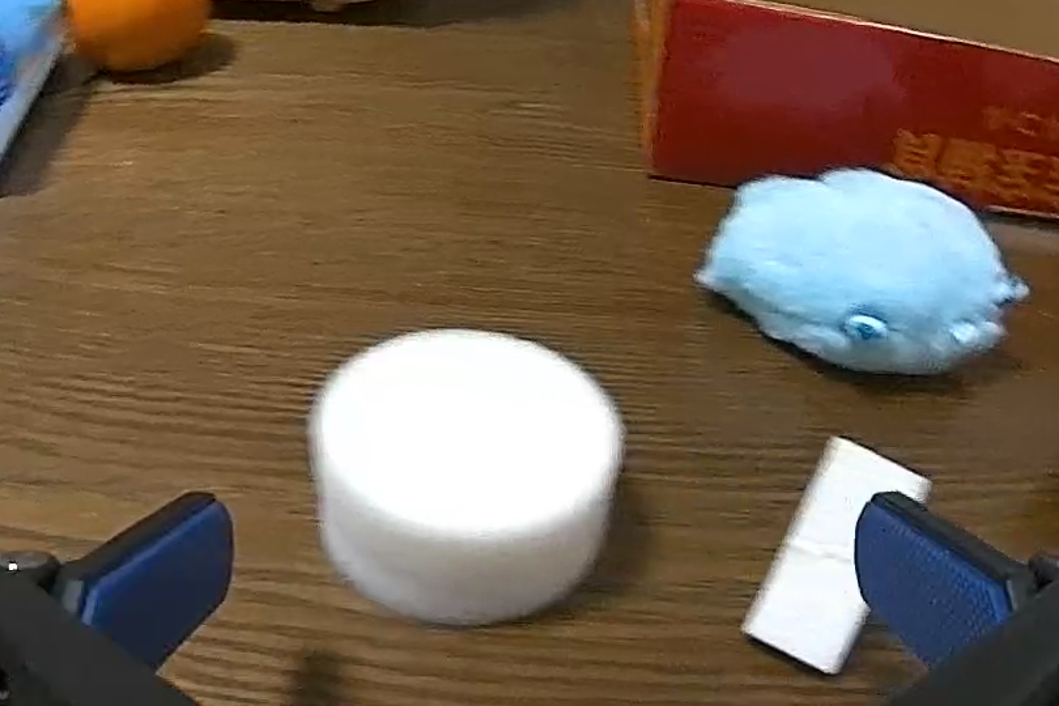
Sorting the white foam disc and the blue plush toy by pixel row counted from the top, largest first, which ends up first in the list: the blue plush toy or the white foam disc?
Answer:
the white foam disc
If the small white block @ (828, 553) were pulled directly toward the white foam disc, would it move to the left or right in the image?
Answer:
left
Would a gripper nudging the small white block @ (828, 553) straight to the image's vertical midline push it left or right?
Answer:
left
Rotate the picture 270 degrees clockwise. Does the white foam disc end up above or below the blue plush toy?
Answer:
below
